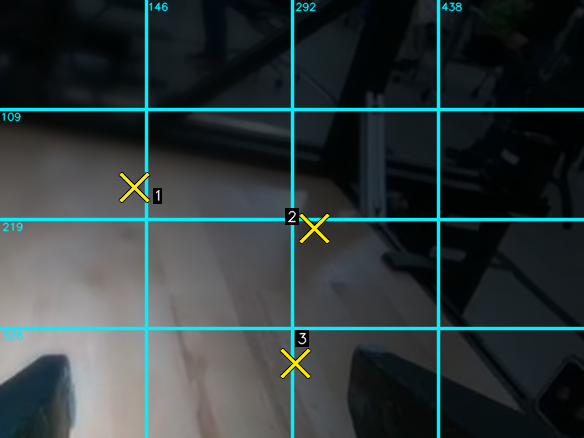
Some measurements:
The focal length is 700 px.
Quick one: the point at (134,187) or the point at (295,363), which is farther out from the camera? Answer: The point at (134,187)
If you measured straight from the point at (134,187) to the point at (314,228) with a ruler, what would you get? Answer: About 17.7 centimetres
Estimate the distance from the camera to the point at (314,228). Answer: About 68.8 centimetres
